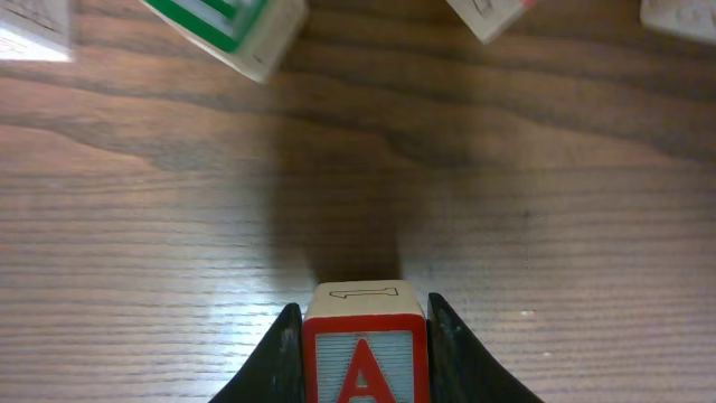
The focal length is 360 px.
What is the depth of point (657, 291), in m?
0.130
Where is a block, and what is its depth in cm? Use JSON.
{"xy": [364, 320], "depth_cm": 8.0}
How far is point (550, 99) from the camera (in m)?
0.123
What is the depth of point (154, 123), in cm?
12.0
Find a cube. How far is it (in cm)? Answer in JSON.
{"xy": [36, 27], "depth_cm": 10.3}
